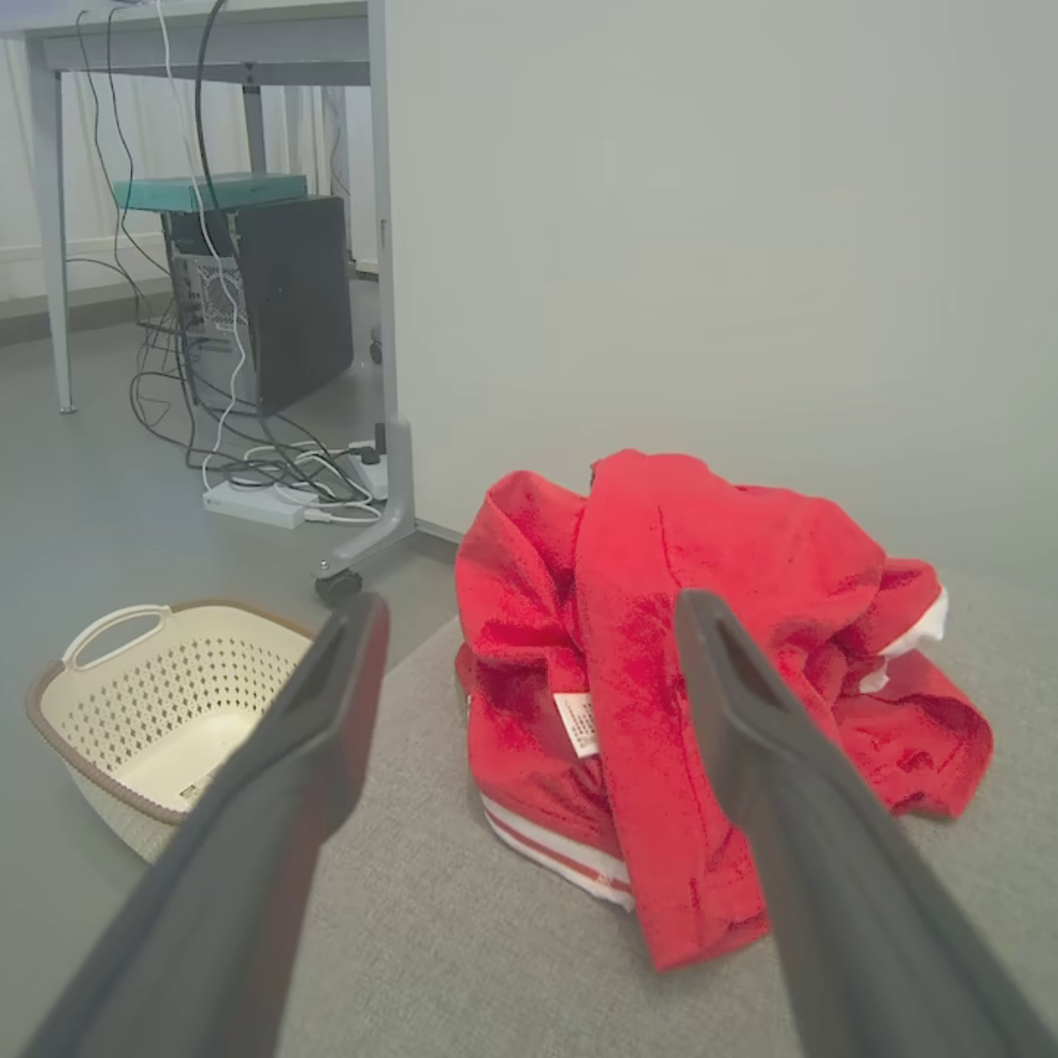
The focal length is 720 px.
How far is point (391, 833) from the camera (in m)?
0.28
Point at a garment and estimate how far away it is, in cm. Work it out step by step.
Position in the image: (579, 567)
Opposite edges: (471, 761), (946, 606)
Span in the image = √((946 − 471)² + (761 − 606)²) = 500 px
Actual span ≈ 21.8 cm
Depth = focal length × actual span ÷ span in the image = 720 × 21.8 ÷ 500 = 31.4 cm
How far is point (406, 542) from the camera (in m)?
1.14
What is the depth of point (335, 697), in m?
0.09
